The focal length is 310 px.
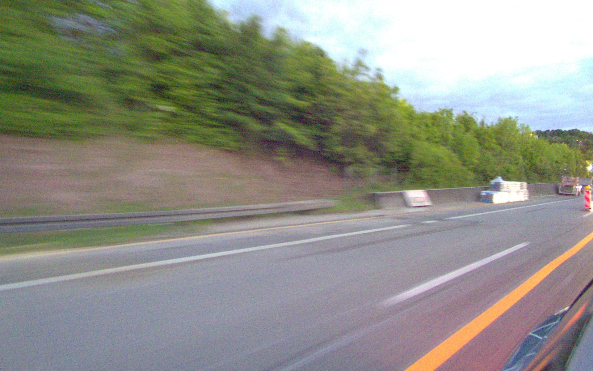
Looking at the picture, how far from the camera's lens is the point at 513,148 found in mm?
45607

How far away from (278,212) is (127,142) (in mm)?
8581

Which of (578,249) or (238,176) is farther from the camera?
(238,176)

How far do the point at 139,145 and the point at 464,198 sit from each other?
891 inches

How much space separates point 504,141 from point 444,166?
35541 mm

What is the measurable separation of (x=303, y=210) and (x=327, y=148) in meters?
7.64

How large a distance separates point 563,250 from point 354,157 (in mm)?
15689

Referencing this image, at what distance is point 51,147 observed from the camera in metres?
12.7

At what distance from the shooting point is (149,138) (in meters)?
16.0

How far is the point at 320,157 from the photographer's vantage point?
23036mm

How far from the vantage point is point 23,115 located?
39.7 ft

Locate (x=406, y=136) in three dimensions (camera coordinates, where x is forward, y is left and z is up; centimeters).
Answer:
(2264, -844, 322)

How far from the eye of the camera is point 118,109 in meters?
17.3

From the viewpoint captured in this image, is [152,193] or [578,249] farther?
[152,193]

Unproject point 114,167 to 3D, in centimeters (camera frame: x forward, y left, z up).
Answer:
(1308, 761, 59)

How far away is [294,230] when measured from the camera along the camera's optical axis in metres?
9.80

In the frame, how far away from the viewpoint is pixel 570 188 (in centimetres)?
4943

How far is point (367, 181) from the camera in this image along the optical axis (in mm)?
22359

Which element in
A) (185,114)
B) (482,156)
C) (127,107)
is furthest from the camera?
(482,156)

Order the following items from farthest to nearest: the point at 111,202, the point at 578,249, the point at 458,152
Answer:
the point at 458,152, the point at 111,202, the point at 578,249

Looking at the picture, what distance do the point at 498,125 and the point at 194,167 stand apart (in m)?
55.6

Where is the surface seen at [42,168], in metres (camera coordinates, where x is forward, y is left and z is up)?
(11.43, 9.31, 0.47)

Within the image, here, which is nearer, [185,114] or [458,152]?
[185,114]
